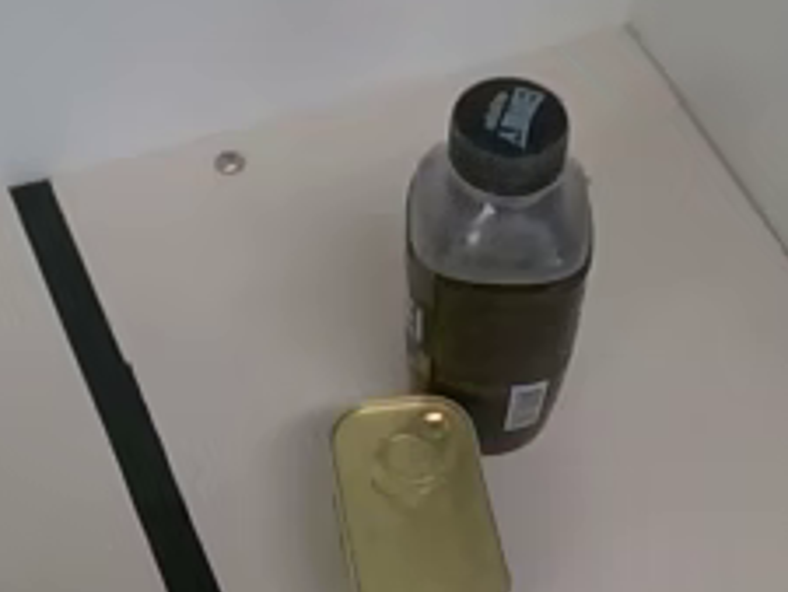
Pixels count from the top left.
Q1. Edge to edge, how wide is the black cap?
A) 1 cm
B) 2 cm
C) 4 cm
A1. C)

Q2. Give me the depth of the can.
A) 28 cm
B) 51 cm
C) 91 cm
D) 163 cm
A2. B)

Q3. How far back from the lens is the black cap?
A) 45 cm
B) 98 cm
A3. A)

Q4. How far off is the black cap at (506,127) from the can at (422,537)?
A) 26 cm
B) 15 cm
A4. B)

